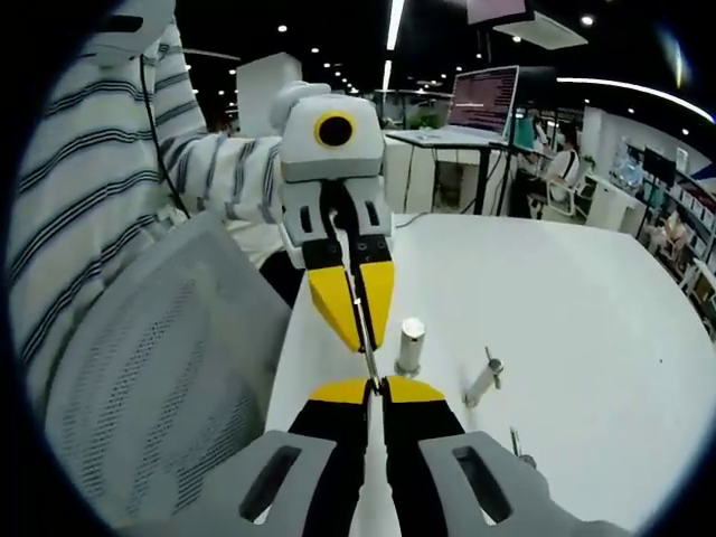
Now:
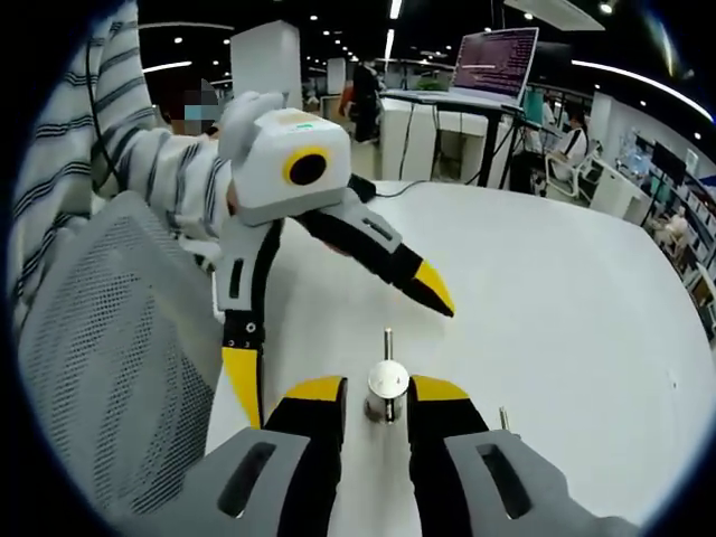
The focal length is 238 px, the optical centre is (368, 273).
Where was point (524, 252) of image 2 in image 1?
[509, 264]
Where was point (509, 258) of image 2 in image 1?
[497, 270]
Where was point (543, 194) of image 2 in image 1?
[539, 216]
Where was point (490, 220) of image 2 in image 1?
[482, 242]
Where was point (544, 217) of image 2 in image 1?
[529, 236]
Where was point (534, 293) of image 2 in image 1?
[517, 293]
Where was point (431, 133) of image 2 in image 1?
[430, 166]
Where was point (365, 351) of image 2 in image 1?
[393, 335]
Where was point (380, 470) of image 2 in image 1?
hidden
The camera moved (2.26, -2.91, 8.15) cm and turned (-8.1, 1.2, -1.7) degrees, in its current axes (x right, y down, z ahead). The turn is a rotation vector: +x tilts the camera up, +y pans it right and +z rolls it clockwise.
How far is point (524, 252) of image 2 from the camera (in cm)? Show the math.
Match in image 1: (509, 264)
Lens distortion: too large to triangulate
Estimated depth: about 26.9 cm
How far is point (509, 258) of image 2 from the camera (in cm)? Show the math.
Match in image 1: (497, 270)
Lens distortion: too large to triangulate
Estimated depth: about 25.9 cm
